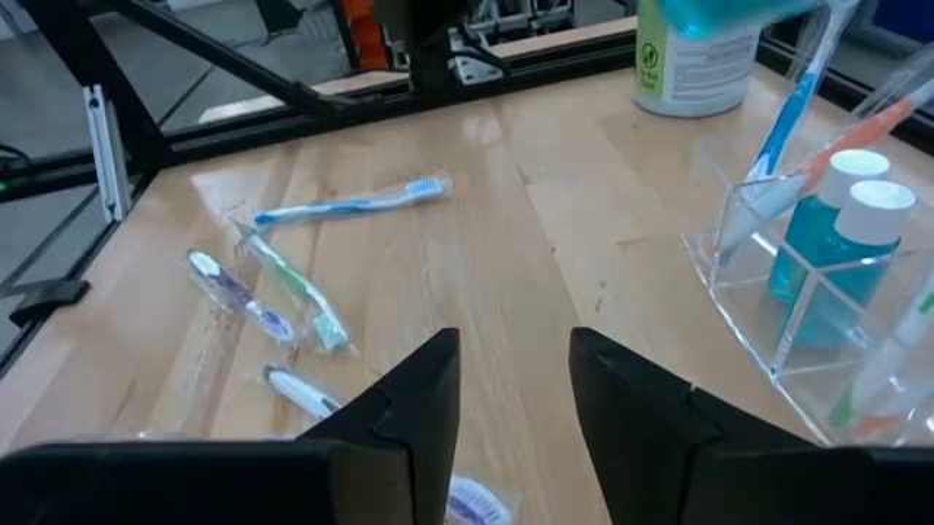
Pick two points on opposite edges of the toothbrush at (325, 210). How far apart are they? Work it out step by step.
Actual size ≈ 18.8 cm
Edge pixels: (256, 225), (450, 184)
Size in the image = √((450 − 256)² + (225 − 184)²) = 198 px
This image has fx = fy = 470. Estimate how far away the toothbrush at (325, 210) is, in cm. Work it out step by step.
Depth = focal length × actual size ÷ size in the image = 470 × 18.8 ÷ 198 = 44.6 cm
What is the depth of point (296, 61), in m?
3.259
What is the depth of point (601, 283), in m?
0.318
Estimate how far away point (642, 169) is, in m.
0.409
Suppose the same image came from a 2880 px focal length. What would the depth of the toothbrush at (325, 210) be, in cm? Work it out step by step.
Depth = focal length × actual size ÷ size in the image = 2880 × 18.8 ÷ 198 = 273.5 cm
